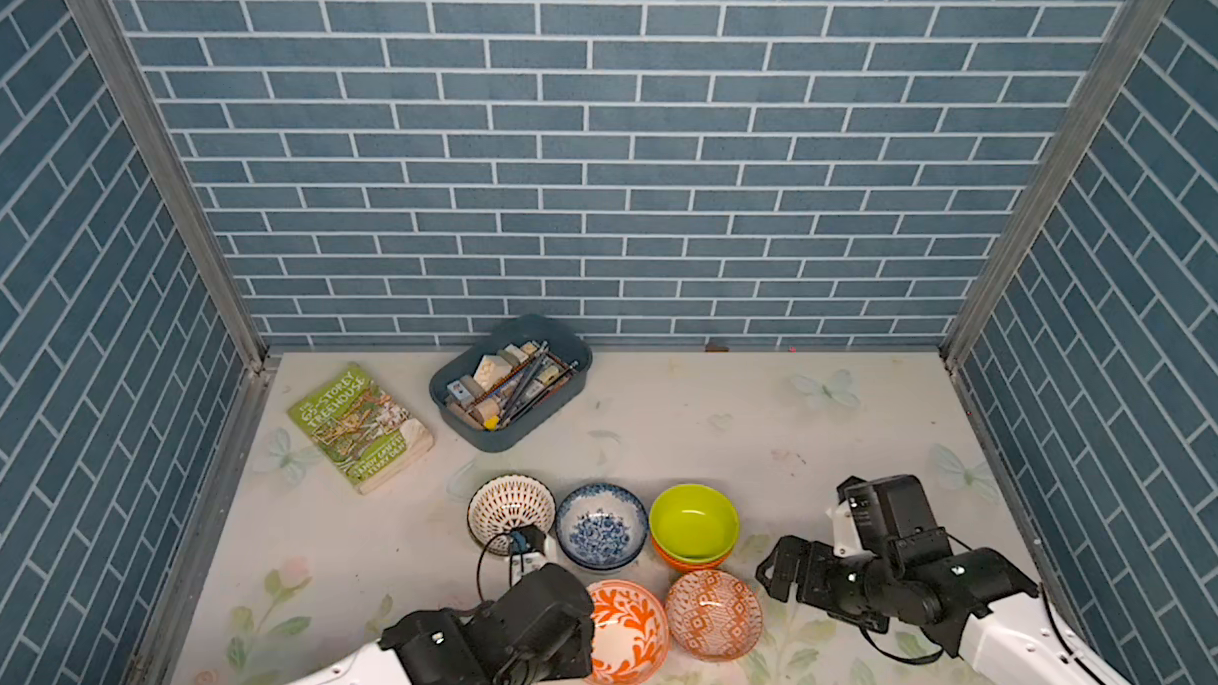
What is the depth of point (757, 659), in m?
0.899
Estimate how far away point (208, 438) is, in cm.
113.2
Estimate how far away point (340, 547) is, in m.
1.012
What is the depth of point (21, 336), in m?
0.745
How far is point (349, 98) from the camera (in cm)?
93.6
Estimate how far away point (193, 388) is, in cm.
108.3
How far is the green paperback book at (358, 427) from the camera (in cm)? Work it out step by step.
Endpoints: (326, 454), (390, 400)
Real size ≈ 12.2 cm
Size in the image = √((390 - 326)² + (454 - 400)²) = 84 px
Focal length ≈ 740 px
Distance = focal length · real size / size in the image = 740 · 12.2 / 84 = 107.5 cm
